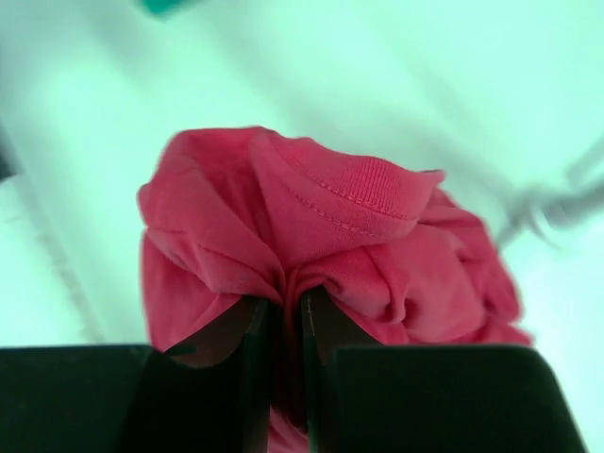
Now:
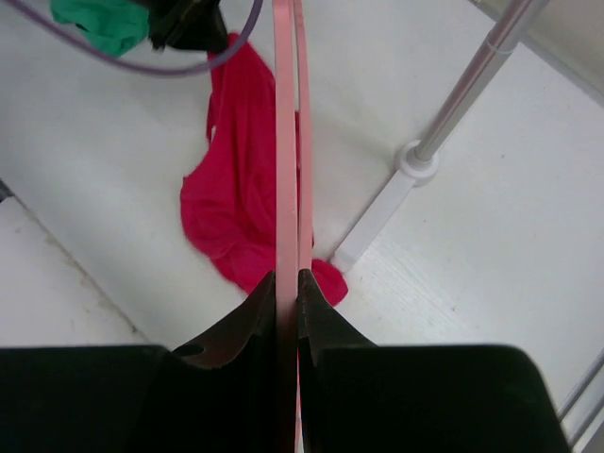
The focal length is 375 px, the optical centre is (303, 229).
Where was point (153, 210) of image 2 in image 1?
hidden
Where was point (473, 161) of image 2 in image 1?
out of view
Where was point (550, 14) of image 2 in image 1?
out of view
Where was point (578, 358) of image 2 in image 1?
out of view
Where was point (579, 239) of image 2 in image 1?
out of view
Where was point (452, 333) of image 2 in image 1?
out of view
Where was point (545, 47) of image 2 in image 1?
out of view
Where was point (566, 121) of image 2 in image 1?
out of view
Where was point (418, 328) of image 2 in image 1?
out of view
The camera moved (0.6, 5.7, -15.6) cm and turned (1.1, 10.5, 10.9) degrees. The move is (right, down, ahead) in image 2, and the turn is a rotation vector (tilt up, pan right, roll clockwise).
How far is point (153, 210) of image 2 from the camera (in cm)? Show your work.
Match in image 1: hidden, so can't triangulate
Depth by eye: about 51.4 cm
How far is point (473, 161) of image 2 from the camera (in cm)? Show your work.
Match in image 1: out of view, so can't triangulate
Depth by eye: about 53.5 cm
